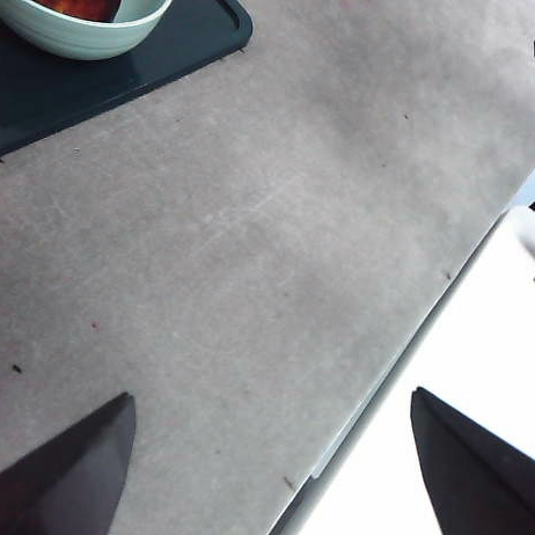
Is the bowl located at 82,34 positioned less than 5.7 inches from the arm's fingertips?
No

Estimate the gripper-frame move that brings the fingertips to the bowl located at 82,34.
4.4 inches left, 3.8 inches up and 8.9 inches forward

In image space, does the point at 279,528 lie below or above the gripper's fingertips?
Below

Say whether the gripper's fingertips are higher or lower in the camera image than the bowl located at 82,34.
Lower

